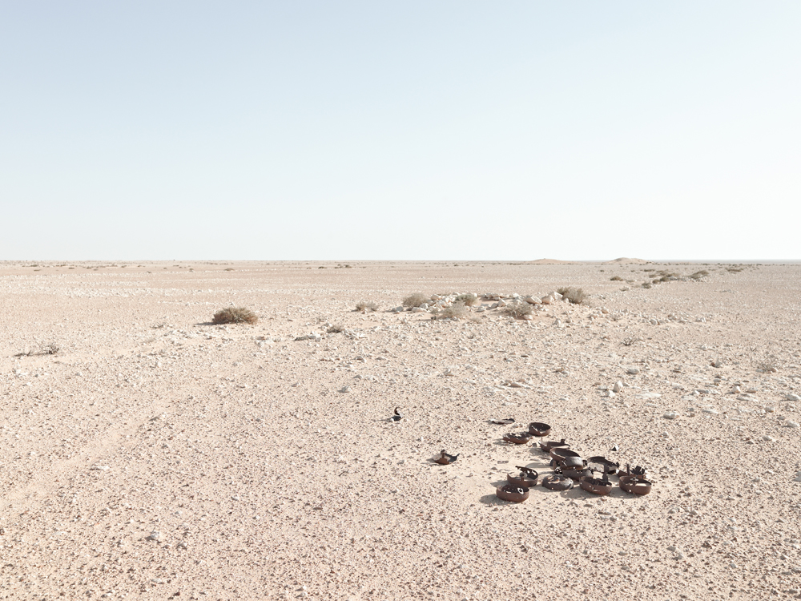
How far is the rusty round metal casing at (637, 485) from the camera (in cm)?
518.8
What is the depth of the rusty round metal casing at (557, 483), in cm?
538.5
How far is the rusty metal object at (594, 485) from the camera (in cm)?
521.9
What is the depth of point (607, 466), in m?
5.762
